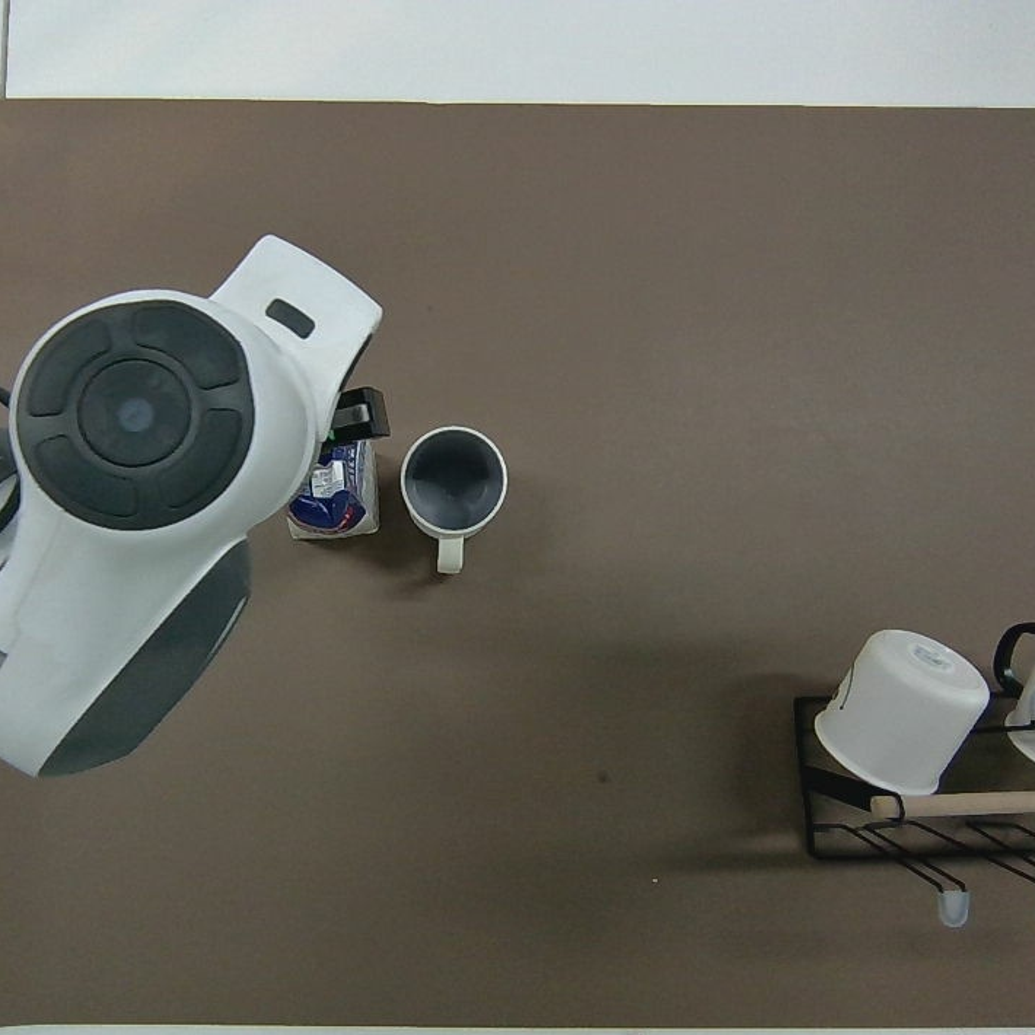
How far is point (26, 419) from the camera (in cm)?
29.1
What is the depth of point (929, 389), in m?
0.87
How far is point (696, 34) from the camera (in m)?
0.92
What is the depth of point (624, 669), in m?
0.84
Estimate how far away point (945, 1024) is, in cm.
81.1
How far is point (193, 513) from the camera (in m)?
0.30
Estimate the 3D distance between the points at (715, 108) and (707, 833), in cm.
63.3
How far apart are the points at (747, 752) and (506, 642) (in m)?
0.22
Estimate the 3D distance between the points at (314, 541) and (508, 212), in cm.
33.9
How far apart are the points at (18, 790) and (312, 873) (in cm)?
25.4
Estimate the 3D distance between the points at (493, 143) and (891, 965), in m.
0.77
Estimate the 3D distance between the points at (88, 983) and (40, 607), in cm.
62.8
